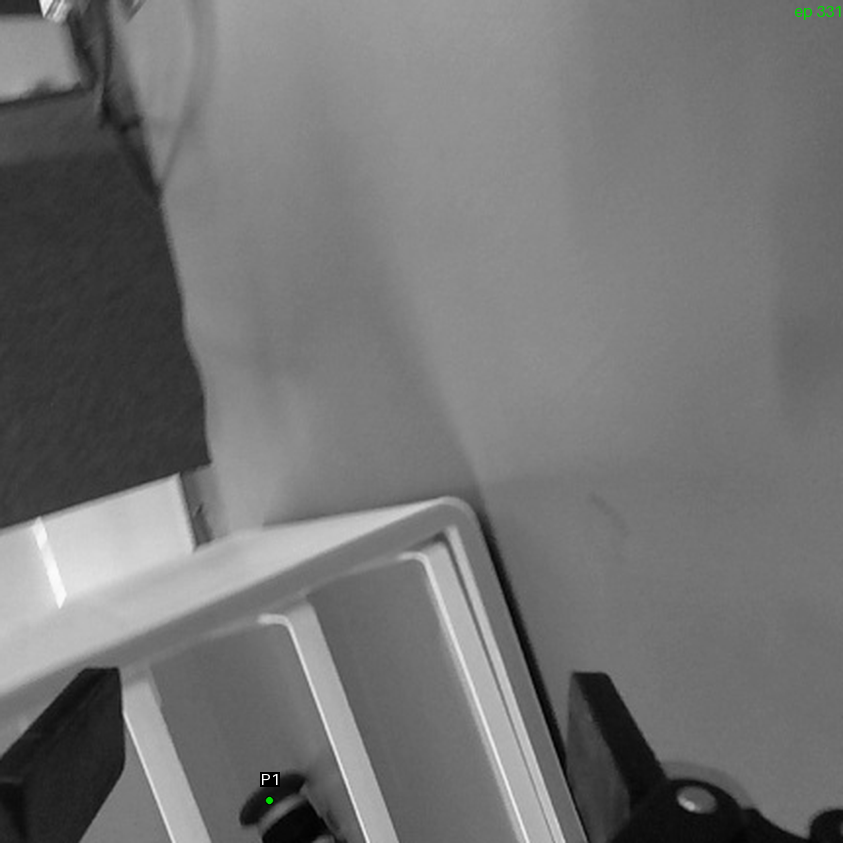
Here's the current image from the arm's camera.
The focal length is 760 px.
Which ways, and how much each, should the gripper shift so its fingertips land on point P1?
Looks like 0.054 meters to the left, 0.149 meters down and 0.211 meters forward.
